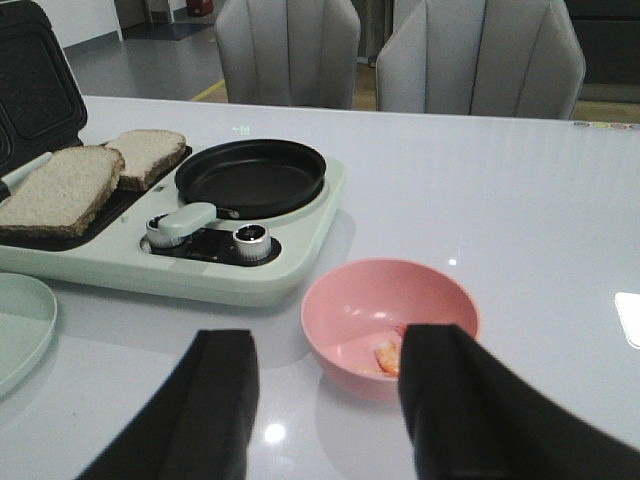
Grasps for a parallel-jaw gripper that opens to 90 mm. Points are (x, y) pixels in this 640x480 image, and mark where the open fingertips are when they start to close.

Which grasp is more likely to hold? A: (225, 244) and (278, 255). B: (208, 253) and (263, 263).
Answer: A

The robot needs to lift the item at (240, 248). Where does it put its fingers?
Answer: [[223, 251], [283, 243]]

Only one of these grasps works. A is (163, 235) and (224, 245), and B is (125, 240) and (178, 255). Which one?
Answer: A

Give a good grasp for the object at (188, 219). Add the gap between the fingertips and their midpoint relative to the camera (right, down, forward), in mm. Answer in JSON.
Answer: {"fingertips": [[155, 266], [224, 217]], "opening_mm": 89, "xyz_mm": [-112, 11, 440]}

